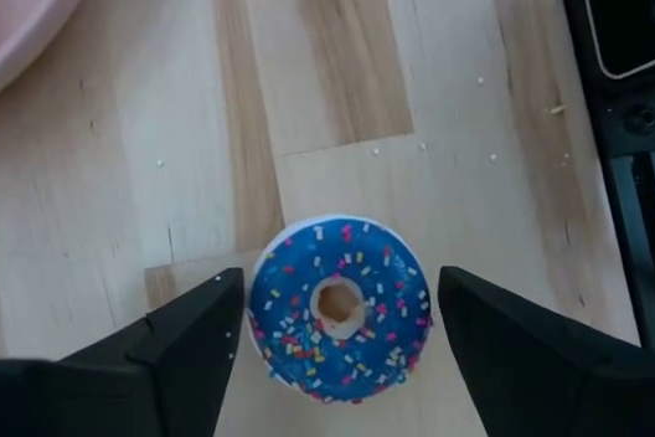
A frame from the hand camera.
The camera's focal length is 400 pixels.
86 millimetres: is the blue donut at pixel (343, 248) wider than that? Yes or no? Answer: No
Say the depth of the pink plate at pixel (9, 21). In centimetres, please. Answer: 10.7 centimetres
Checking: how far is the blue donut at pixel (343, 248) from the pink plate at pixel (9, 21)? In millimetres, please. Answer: 108 millimetres
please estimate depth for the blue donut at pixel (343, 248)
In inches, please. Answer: 3.9 inches
